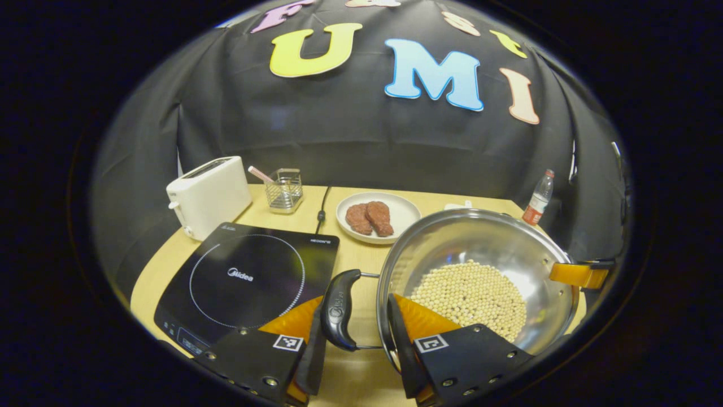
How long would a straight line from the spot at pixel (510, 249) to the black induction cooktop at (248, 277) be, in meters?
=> approx. 0.409 m
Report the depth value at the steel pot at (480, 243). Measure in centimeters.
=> approx. 22.6 cm
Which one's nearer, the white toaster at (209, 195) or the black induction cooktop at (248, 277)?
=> the black induction cooktop
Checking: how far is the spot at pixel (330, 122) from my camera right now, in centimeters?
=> approx. 54.1 cm
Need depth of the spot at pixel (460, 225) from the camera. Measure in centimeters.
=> approx. 22.0 cm
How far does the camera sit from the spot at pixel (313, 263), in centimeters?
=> approx. 26.4 cm
